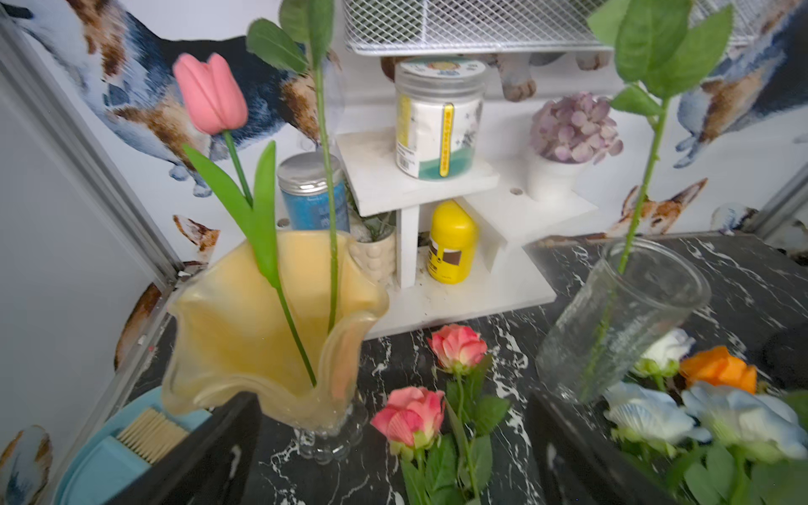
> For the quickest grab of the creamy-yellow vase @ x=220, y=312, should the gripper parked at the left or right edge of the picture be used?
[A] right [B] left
[B]
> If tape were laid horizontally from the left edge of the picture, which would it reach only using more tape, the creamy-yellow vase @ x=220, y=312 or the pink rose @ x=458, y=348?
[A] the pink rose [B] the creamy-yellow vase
[A]
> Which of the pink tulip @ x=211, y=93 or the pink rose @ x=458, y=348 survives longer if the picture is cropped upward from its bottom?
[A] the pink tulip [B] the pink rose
[A]
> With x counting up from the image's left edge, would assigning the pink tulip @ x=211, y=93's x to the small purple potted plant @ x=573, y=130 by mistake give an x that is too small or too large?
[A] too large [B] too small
[B]
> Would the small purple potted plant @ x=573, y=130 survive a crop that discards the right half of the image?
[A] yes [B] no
[B]
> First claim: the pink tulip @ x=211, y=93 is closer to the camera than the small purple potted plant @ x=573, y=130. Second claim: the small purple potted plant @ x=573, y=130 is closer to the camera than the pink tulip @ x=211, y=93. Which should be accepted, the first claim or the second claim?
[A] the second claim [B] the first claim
[B]
